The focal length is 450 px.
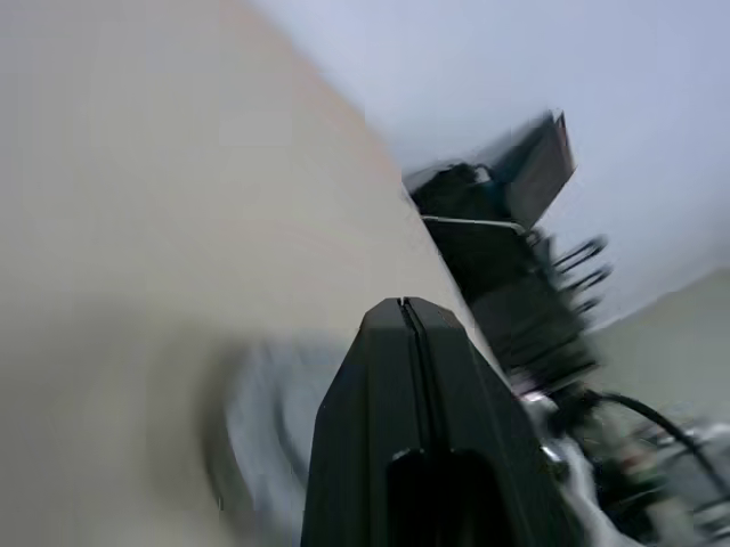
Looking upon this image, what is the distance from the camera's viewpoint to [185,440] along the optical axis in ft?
0.53

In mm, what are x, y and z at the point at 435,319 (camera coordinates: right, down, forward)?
(13, 9, 81)

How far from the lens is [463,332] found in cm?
7.7

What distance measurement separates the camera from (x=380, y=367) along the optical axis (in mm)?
67

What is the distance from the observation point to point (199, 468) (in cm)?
15.9

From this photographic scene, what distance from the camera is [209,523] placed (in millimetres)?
153

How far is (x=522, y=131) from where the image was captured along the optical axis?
0.95m

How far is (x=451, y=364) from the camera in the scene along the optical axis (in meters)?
0.07

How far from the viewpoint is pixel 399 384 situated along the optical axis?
65mm

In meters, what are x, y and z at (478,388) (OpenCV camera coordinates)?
(0.017, 0.017, 0.066)

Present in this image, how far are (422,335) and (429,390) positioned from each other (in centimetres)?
1.1

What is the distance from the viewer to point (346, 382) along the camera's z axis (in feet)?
0.23

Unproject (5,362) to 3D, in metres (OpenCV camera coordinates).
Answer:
(-0.101, 0.026, 0.124)
